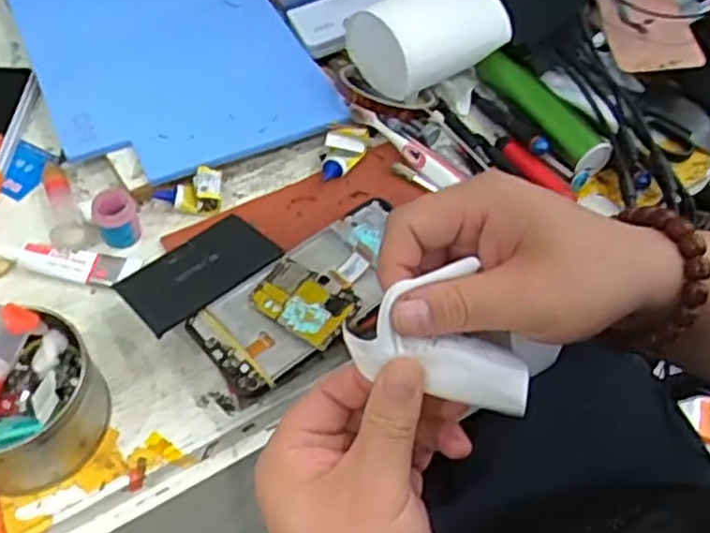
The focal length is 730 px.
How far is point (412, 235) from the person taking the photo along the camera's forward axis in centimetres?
33.0

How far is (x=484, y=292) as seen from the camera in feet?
1.069

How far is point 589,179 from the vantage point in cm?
57.6

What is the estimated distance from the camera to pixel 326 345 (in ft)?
1.458

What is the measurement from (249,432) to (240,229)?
142 mm

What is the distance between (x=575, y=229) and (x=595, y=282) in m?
0.025

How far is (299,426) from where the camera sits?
0.332 metres

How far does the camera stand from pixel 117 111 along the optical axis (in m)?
0.835

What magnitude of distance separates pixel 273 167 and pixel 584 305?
0.328 meters

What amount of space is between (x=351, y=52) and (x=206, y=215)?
20.0 cm

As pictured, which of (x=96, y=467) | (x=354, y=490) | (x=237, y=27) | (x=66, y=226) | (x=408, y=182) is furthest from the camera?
(x=237, y=27)

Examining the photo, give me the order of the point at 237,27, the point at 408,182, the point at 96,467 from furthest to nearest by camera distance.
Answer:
the point at 237,27, the point at 408,182, the point at 96,467

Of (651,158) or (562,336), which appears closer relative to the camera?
(562,336)

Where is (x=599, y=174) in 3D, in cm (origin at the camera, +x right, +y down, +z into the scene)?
(19.1, -7.2, 57.5)

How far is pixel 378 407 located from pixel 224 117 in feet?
1.738

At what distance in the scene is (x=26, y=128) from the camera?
2.019ft

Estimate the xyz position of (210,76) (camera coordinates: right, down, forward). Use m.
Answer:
(-0.153, -0.200, 0.769)

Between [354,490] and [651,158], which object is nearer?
[354,490]

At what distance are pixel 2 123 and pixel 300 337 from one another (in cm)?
34.1

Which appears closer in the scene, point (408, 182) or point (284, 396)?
point (284, 396)

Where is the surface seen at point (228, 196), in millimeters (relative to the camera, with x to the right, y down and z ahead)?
(-100, -55, 575)

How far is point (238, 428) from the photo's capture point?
0.460m

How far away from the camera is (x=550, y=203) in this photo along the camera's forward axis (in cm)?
33.4
